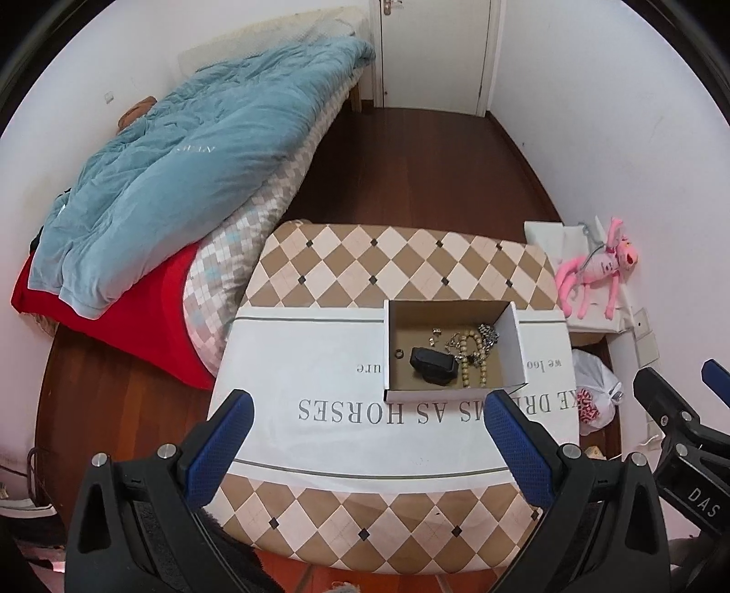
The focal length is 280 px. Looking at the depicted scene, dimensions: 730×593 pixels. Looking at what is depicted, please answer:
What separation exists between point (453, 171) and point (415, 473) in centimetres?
150.8

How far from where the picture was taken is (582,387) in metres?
0.63

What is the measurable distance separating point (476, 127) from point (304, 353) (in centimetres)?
215.9

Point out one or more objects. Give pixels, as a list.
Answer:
- small ring (399, 354)

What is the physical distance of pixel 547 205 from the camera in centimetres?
116.8

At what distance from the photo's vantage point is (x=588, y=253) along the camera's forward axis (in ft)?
2.55

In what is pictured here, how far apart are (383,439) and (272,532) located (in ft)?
0.69

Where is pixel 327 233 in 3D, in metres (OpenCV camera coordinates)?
(-0.075, -0.148, 0.525)

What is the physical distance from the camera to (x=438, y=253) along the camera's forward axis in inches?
19.35

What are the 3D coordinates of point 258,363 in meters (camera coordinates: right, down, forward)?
(-0.165, 0.082, 0.402)

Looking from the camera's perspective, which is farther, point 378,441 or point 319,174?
point 319,174

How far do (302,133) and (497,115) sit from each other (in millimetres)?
1862

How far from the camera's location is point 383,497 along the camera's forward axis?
0.991 feet

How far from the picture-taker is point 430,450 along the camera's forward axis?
0.33 m

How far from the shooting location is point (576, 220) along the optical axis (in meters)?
0.93

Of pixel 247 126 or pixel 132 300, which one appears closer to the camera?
pixel 132 300

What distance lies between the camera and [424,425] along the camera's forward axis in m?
0.35

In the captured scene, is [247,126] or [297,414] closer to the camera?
[297,414]
